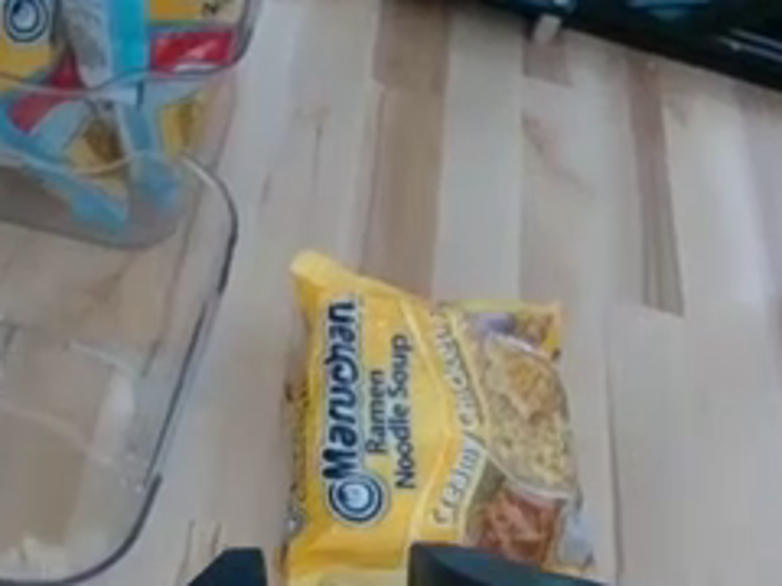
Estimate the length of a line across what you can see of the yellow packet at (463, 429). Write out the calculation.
Physical size ~ 10.7 cm
Endpoints: (298, 429), (568, 429)
Apparent size = 568 - 298 = 270 px
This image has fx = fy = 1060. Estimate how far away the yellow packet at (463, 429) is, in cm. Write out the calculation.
Depth = focal length * physical size / apparent size = 1060 * 10.7 / 270 = 42.0 cm
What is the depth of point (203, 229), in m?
0.495
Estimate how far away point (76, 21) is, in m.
0.420
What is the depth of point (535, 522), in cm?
39.0
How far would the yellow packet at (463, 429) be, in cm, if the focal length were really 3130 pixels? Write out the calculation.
Depth = focal length * physical size / apparent size = 3130 * 10.7 / 270 = 124.0 cm
